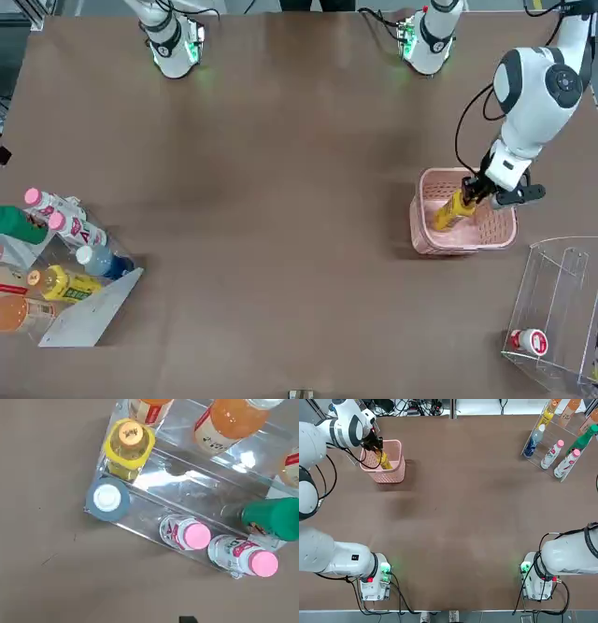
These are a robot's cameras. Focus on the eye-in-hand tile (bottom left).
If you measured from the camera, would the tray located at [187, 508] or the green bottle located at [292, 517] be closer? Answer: The nearer one is the green bottle.
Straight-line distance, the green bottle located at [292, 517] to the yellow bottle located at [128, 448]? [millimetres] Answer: Roughly 249 millimeters in a straight line.
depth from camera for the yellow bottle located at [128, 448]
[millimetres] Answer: Close to 377 millimeters.
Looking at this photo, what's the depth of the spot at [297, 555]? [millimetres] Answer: I'd say 708 millimeters.
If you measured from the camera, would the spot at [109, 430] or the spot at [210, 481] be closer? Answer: Pretty sure it's the spot at [109, 430].
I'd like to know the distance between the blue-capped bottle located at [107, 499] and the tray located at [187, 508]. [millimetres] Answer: approx 203 millimeters
